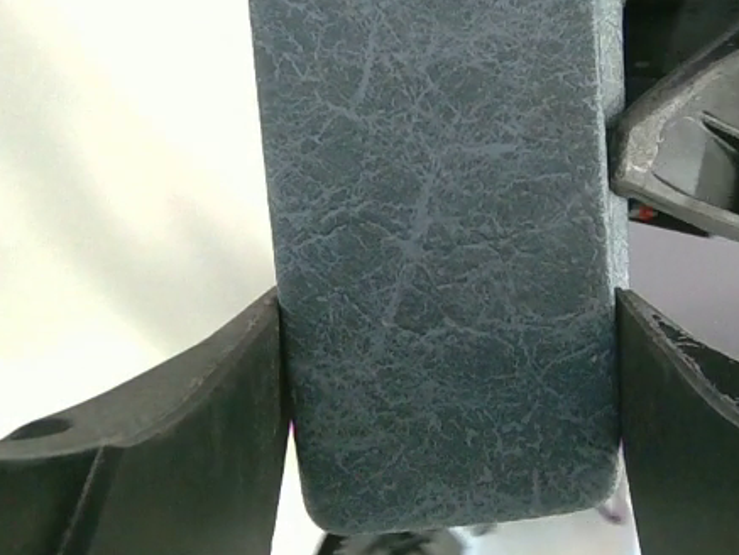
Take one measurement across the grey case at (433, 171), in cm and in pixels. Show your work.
Real span ≈ 6.0 cm
Opposite edges: (267, 176), (606, 166)
Span in the image = √((606 - 267)² + (176 - 166)²) = 339 px
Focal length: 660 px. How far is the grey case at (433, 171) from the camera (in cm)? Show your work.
Depth = focal length × real span / span in the image = 660 × 6.0 / 339 = 11.7 cm
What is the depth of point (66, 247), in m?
0.279
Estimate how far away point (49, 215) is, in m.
0.276
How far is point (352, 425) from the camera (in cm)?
11.8
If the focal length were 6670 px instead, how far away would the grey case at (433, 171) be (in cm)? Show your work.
Depth = focal length × real span / span in the image = 6670 × 6.0 / 339 = 118.1 cm
